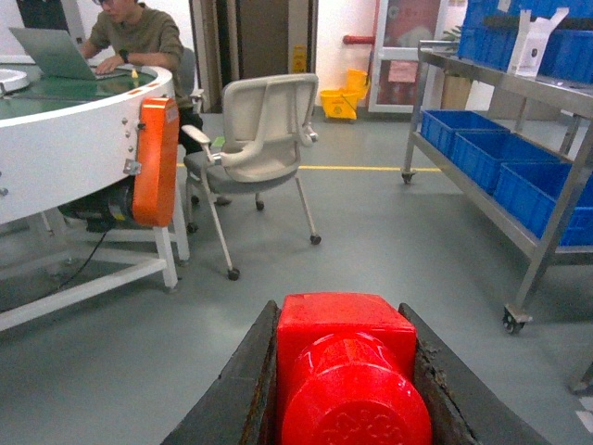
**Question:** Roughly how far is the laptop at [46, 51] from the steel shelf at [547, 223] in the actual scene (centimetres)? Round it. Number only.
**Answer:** 216

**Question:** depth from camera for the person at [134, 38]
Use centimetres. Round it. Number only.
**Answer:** 193

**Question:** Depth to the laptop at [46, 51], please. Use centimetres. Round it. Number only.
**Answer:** 163

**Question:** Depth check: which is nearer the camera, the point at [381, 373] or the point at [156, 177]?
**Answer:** point at [381, 373]

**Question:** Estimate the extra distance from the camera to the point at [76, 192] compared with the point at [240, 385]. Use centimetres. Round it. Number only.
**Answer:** 100

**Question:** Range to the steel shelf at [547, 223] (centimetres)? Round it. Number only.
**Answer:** 133

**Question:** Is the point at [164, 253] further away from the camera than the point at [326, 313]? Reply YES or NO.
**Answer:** YES

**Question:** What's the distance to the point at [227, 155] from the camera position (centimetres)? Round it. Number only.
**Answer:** 148

